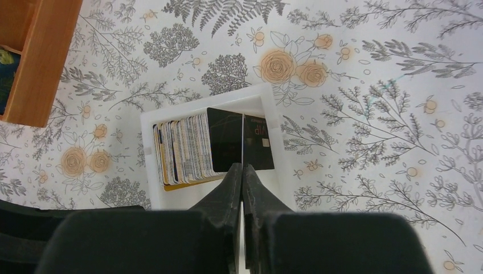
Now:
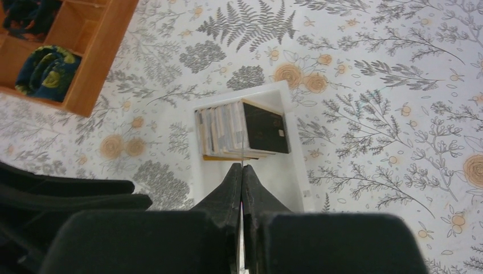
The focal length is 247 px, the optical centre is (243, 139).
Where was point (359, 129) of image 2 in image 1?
[369, 133]
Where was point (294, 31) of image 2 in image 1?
[284, 4]
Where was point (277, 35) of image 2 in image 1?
[261, 12]
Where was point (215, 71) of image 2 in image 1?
[187, 63]
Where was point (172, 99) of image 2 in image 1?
[138, 101]
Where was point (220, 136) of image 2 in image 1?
[184, 160]
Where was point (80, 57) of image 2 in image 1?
[19, 56]
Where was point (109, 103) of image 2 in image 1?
[66, 108]
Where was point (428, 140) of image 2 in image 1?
[459, 145]
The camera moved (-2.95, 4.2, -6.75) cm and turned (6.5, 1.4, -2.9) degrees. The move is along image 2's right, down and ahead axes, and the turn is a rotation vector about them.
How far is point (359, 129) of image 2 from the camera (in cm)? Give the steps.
In image 1: (369, 133)
Lens distortion: small
Corrected for the turn = (369, 133) rotated by (-6.5, -1.4, 2.9) degrees = (362, 167)
Shift in y = 167 - 129 = 38 px
Pixels from centre = 167 - 139 = 28 px
Depth = (focal length * move down - pixels from centre * move ahead) / shift = (247 * 4.2 - 28 * (-6.75)) / 38 = (1037.4 - (-189)) / 38 = 1226.4 / 38 = 32.3 cm
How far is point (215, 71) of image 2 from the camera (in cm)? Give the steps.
In image 1: (187, 63)
Lens distortion: small
Corrected for the turn = (187, 63) rotated by (-6.5, -1.4, 2.9) degrees = (185, 90)
Shift in x = 185 - 215 = -30 px
Pixels from centre = 185 - 243 = -58 px
Depth = (focal length * move right - pixels from centre * move ahead) / shift = (247 * (-2.95) - (-58) * (-6.75)) / (-30) = (-728.65 - 391.5) / (-30) = -1120.15 / (-30) = 37.3 cm
